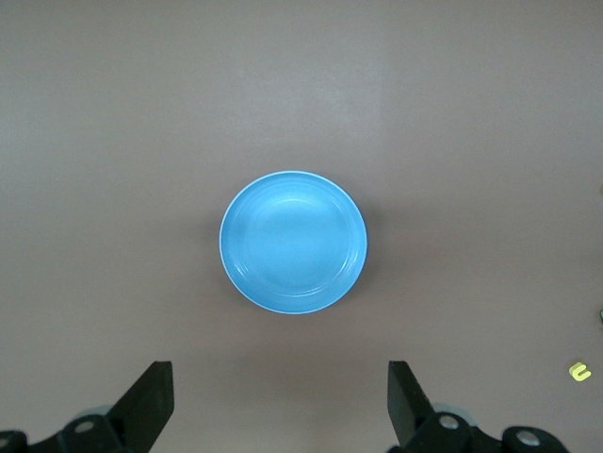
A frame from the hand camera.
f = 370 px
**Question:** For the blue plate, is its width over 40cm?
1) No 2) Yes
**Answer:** 1)

